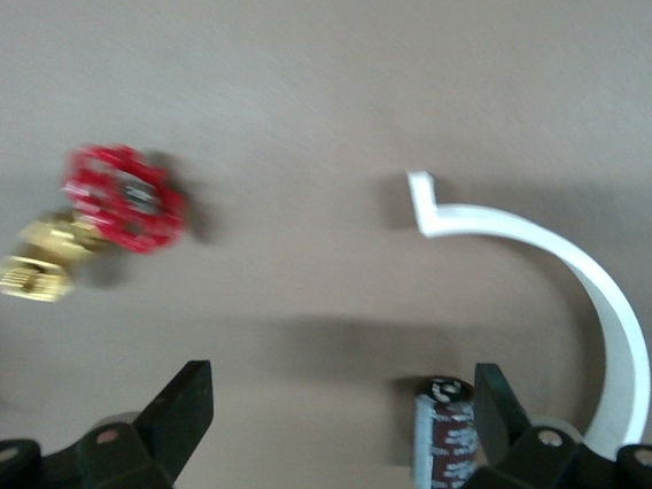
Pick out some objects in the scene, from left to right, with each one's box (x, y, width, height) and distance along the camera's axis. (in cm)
1. brass valve with red handle: [0, 146, 185, 155]; 17.7 cm
2. white curved plastic hook: [409, 172, 242, 288]; 20.4 cm
3. small cylindrical battery: [413, 377, 66, 112]; 19.6 cm

